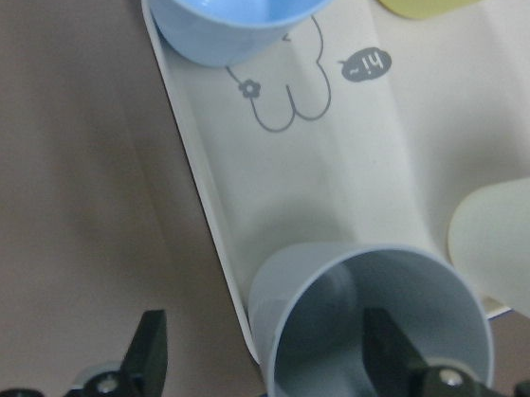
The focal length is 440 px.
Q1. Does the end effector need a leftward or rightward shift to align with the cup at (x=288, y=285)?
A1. Right.

